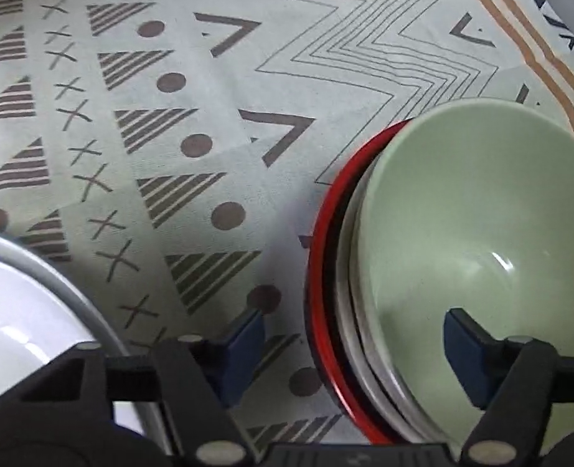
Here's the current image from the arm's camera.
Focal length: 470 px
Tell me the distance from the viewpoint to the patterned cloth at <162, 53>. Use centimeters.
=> 26.2 cm
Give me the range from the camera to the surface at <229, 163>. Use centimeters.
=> 24.8 cm
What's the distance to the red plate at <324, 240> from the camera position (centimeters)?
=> 16.0 cm
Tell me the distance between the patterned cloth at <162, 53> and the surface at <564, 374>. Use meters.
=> 0.265 m
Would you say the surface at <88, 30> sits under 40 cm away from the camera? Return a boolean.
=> true
